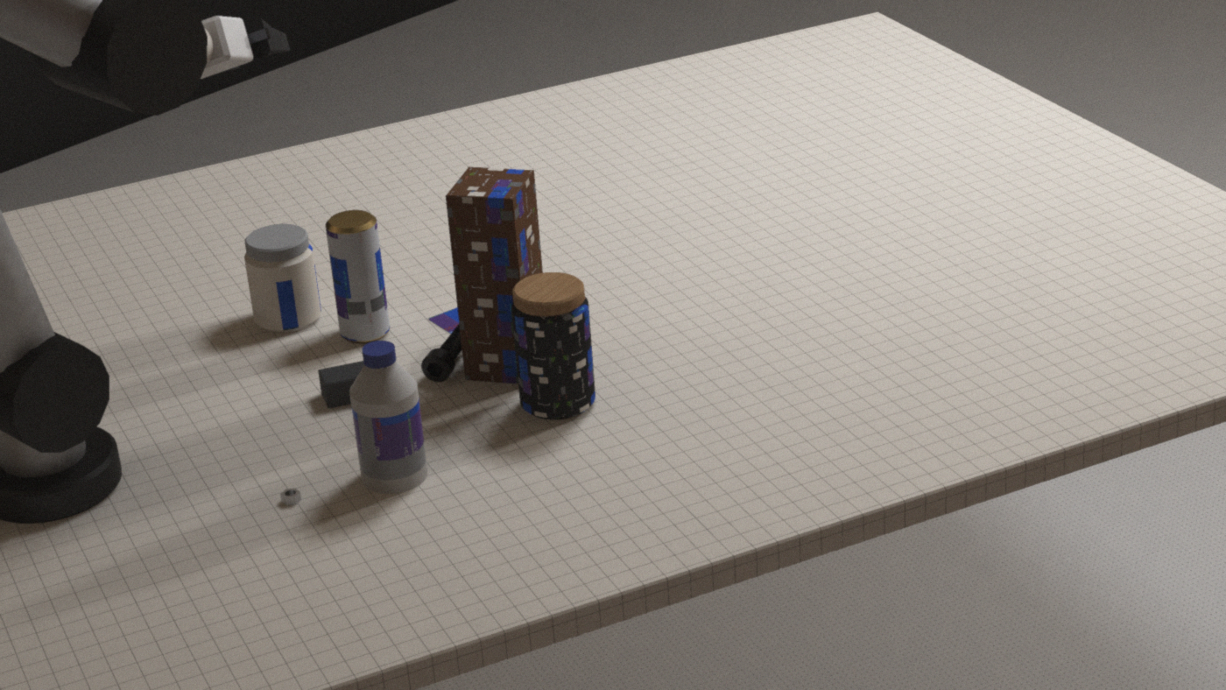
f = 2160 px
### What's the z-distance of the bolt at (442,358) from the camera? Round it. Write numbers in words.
Two hundred seventeen centimetres

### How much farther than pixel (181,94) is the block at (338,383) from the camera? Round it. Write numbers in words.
Thirty centimetres

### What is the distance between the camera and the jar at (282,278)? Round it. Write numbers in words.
Two hundred twenty-seven centimetres

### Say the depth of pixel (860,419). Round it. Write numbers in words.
Two hundred seven centimetres

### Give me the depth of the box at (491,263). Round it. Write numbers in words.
Two hundred eleven centimetres

